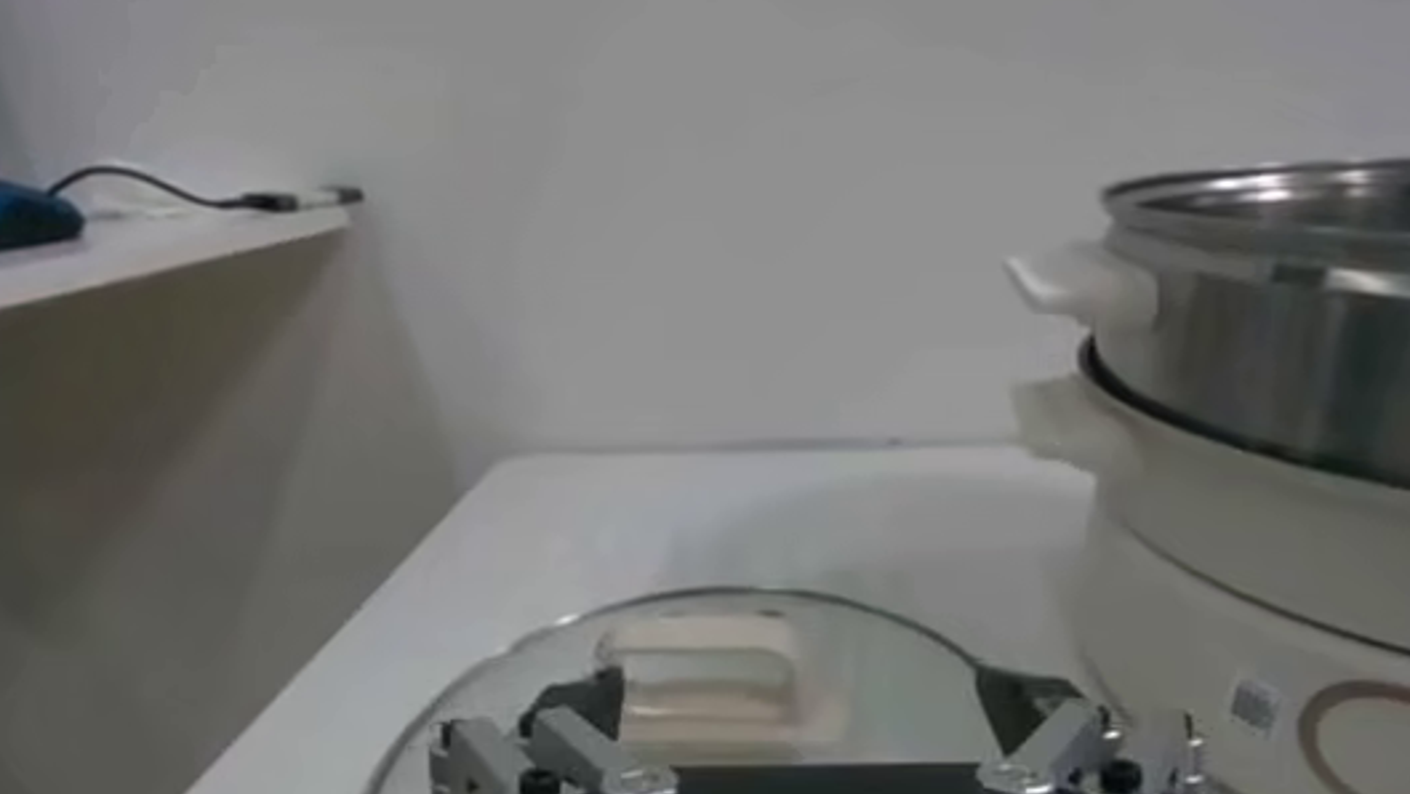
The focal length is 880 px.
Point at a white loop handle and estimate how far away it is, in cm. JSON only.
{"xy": [1088, 286], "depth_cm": 32.2}
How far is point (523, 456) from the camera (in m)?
0.736
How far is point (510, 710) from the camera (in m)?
0.416
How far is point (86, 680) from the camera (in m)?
0.882
